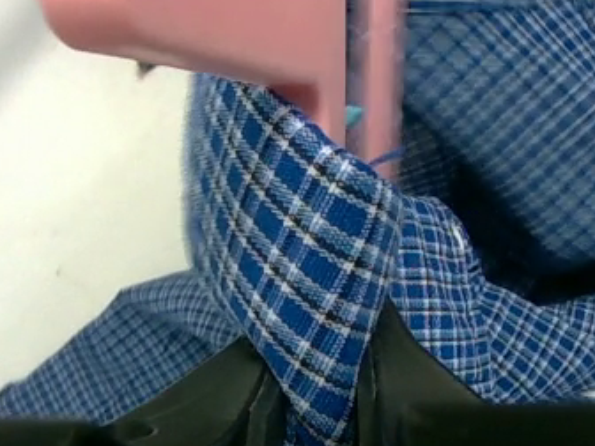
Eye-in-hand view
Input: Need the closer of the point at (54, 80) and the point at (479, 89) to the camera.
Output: point at (479, 89)
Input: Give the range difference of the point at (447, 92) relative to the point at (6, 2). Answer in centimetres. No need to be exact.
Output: -28
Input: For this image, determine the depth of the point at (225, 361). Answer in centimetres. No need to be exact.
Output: 10
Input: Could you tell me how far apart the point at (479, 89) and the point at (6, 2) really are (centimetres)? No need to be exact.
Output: 41
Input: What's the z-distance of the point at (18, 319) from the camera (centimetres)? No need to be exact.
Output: 45
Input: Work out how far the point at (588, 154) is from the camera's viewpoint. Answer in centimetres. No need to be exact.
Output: 23
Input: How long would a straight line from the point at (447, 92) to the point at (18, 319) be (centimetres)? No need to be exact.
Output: 33
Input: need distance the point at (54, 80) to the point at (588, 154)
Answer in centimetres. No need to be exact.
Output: 38
